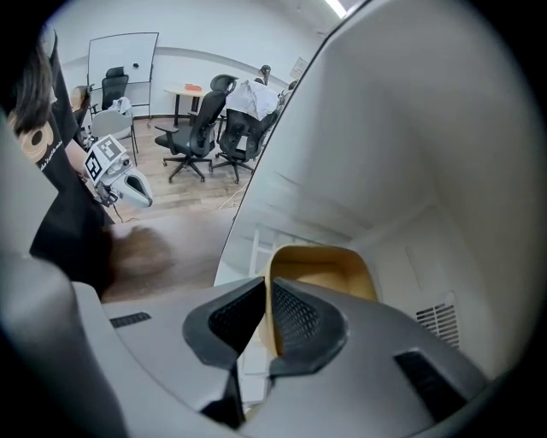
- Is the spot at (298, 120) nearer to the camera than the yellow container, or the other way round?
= spot at (298, 120)
